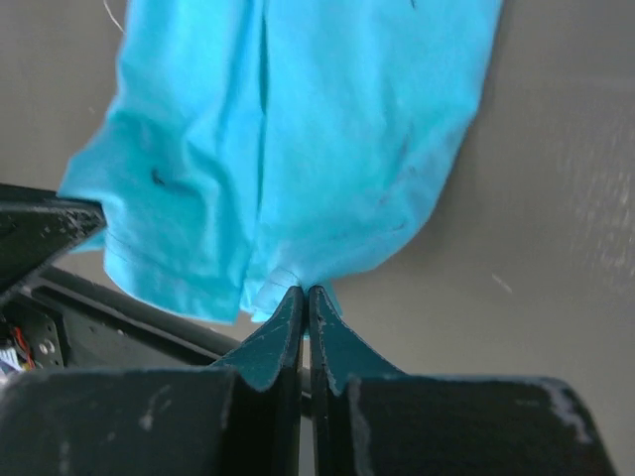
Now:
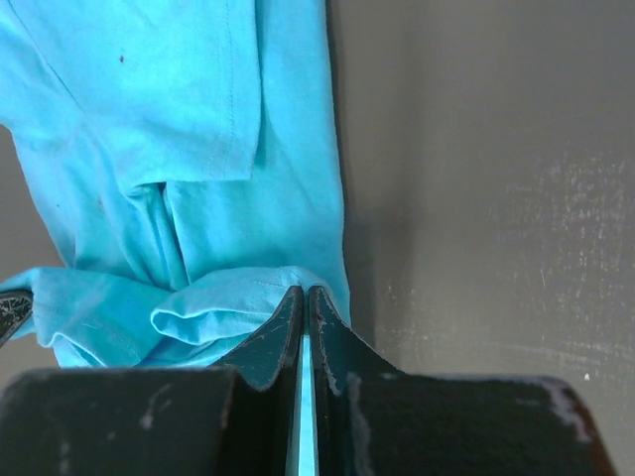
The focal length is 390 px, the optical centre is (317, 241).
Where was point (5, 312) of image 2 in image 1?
moved
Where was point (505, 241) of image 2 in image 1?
out of view
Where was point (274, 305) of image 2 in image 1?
moved
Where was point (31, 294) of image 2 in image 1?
moved
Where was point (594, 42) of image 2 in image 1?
out of view
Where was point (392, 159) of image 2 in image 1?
out of view
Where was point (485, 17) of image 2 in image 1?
out of view
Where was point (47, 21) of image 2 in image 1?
out of view
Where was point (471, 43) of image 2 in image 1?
out of view
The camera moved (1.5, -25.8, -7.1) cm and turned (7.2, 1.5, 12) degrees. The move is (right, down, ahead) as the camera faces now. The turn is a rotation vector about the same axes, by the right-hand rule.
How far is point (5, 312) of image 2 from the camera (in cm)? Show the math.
In image 1: it moved, so can't triangulate
Depth by eye ~ 20.6 cm
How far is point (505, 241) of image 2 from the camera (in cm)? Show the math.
In image 1: out of view, so can't triangulate
Depth by eye ~ 16.0 cm
